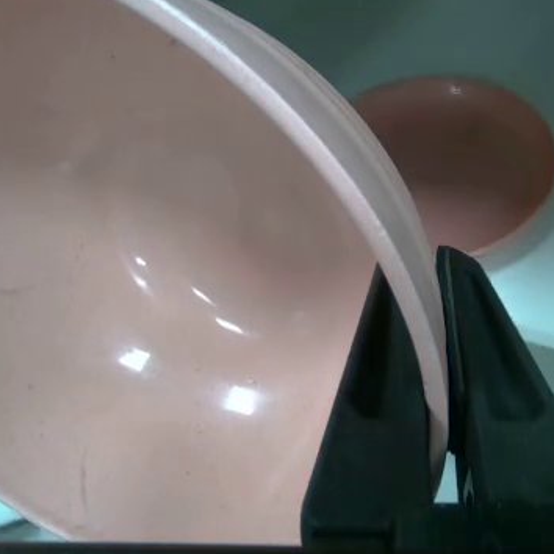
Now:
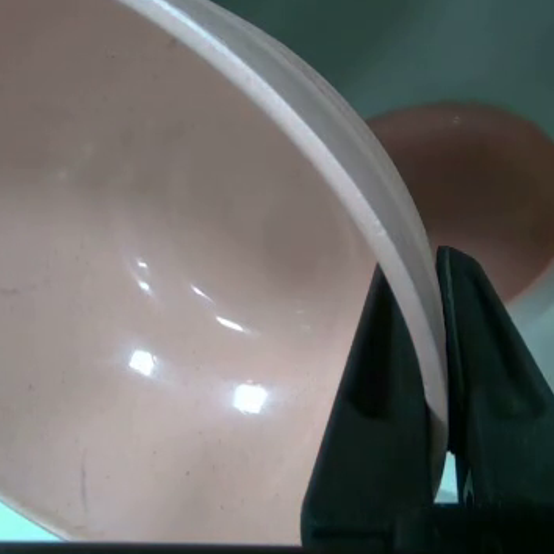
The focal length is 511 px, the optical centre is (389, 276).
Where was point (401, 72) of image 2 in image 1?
[405, 42]
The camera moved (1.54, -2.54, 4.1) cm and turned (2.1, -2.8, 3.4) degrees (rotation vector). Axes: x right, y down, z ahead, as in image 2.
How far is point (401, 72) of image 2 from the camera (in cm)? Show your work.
In image 1: (405, 42)
Lens distortion: small
With the camera's turn undone = (405, 42) rotated by (-2.1, 2.8, -3.4) degrees = (416, 63)
Disparity in x = 416 - 401 = 15 px
Pixels from centre = 416 - 389 = 27 px
Depth = (focal length × move right - pixels from centre × move ahead) / disparity = (511 × 1.54 - 27 × 4.1) / 15 = (786.94 - 110.7) / 15 = 676.24 / 15 = 45.1 cm
